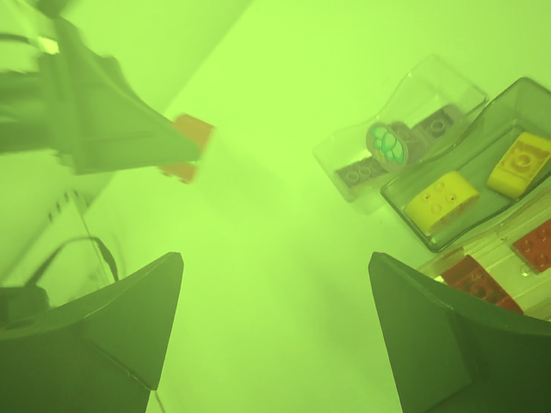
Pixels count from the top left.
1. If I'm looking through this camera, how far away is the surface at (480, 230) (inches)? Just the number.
12.5
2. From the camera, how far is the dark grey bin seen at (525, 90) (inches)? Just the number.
11.8
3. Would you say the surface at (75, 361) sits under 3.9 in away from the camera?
yes
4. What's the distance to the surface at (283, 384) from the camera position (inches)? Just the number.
15.0
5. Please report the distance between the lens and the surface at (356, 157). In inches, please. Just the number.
16.3
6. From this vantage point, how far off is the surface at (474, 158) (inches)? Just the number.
13.8
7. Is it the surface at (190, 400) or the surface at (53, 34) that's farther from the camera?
surface at (190, 400)
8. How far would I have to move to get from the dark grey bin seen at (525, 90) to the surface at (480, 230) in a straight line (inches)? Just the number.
5.2
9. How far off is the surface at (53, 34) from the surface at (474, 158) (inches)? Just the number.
15.2
